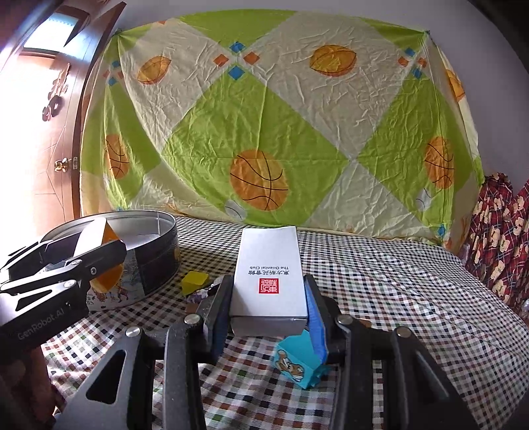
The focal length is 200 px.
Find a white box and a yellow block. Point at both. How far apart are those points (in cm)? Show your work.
White box: at (268, 303), depth: about 10.0 cm
Yellow block: at (193, 281), depth: about 23.2 cm
Offset in the image plane: about 9.4 cm
Depth offset = 23.2 - 10.0 = 13.2 cm
Distance = sqrt(offset in the image plane^2 + depth offset^2) = sqrt(9.4^2 + 13.2^2) = 16.2 cm
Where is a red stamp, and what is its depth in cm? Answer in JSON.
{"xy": [268, 285], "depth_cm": 10.9}
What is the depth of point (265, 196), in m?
0.529
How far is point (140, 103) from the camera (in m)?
0.472
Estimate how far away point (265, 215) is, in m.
0.551
